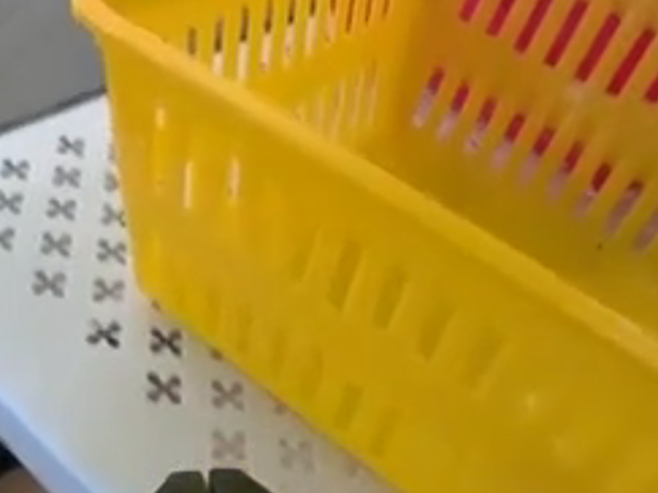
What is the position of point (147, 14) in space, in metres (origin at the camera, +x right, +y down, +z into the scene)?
(-0.034, -0.043, 0.164)

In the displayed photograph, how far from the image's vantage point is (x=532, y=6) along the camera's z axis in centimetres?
21.5

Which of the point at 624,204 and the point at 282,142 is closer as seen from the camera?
the point at 282,142

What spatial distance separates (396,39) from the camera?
0.228m

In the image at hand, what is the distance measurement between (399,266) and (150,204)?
54 mm

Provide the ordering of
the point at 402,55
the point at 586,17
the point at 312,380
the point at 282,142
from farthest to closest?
the point at 402,55, the point at 586,17, the point at 312,380, the point at 282,142

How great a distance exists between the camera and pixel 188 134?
0.149 metres

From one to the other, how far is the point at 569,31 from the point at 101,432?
5.30 inches

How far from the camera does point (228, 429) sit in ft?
0.526

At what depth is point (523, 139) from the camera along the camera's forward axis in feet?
0.741

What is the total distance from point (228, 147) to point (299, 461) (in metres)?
0.058

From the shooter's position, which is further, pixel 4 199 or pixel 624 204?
pixel 624 204

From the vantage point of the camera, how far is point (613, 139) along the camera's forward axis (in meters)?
0.215

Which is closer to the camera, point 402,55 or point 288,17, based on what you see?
point 288,17

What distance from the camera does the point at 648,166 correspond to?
21.3cm

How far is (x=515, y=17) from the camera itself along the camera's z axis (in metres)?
0.217

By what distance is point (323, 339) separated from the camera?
15.4 cm

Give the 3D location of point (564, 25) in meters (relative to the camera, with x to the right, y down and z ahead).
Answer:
(0.049, -0.047, 0.212)

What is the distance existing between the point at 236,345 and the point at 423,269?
1.91 inches

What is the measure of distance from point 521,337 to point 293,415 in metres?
0.053

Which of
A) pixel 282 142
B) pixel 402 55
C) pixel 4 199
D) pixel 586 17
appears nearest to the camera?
pixel 282 142

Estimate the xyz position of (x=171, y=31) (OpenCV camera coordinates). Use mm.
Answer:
(-30, -41, 170)

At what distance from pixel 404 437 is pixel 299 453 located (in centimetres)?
2.0
